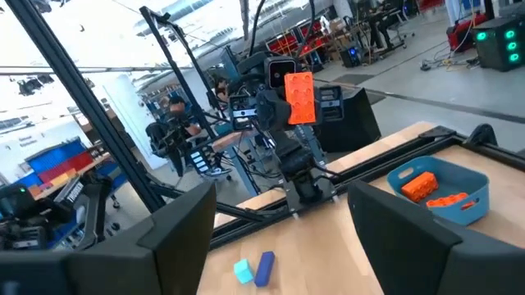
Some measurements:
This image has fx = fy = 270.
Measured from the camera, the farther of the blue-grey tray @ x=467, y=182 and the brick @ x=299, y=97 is the blue-grey tray.
